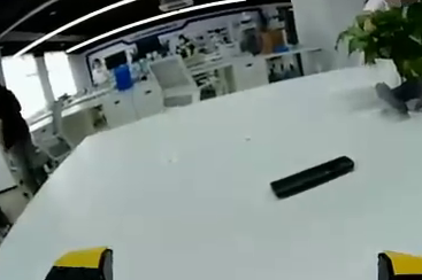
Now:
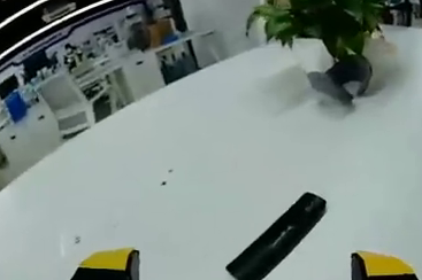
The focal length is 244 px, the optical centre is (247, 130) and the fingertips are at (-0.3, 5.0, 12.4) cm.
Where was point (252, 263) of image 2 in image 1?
[290, 184]
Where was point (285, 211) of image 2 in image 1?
[325, 162]
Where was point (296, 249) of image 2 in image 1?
[326, 184]
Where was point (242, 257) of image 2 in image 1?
[285, 180]
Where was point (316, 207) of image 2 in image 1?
[348, 165]
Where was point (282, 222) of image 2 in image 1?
[321, 167]
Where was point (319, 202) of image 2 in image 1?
[350, 163]
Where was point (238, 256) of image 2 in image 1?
[283, 179]
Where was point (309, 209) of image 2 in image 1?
[343, 165]
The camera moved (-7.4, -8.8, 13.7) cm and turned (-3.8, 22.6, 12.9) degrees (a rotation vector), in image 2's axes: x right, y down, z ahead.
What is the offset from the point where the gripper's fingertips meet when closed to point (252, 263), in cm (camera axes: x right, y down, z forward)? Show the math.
Match in image 1: (290, 184)
Lens distortion: too large to triangulate
Depth: about 24.6 cm
Right of the camera: about 0.5 cm
Down from the camera: about 15.0 cm
Offset = (right, down, depth) - fingertips = (0.5, 15.0, 24.6) - (-0.3, 5.0, 12.4) = (0.8, 10.0, 12.2) cm
Between the fingers? no
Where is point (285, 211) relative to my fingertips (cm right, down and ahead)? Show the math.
Match in image 1: (325, 162)
Lens distortion: small
With the camera's turn undone = (325, 162) rotated by (3.8, -22.6, -12.9) degrees = (230, 138)
Parallax in y = 138 - 211 = -73 px
Pixels from centre = 138 - 130 = 8 px
Depth = (focal length * move down - pixels from centre * move ahead) / parallax = (244 * (-8.8) - 8 * 13.7) / (-73) = (-2147.2 - 109.6) / (-73) = -2256.8 / (-73) = 30.9 cm
Right of the camera: about 5.1 cm
Down from the camera: about 10.8 cm
Offset = (right, down, depth) - fingertips = (5.1, 10.8, 30.9) - (-0.3, 5.0, 12.4) = (5.4, 5.8, 18.5) cm
Between the fingers? no
